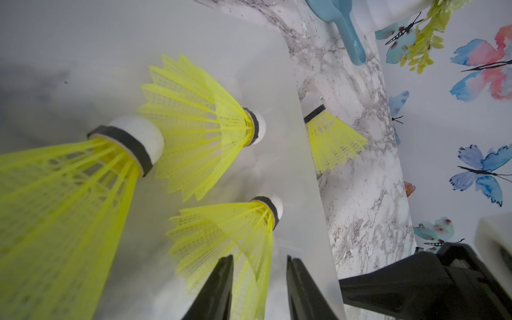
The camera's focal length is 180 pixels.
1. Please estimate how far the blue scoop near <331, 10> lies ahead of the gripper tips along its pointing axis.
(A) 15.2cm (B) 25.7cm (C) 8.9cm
B
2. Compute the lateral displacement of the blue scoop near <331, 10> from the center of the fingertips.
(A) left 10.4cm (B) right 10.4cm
B
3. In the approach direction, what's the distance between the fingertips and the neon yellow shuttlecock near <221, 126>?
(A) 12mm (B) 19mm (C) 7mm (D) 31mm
D
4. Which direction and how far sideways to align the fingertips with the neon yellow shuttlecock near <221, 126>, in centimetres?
left 2.0cm
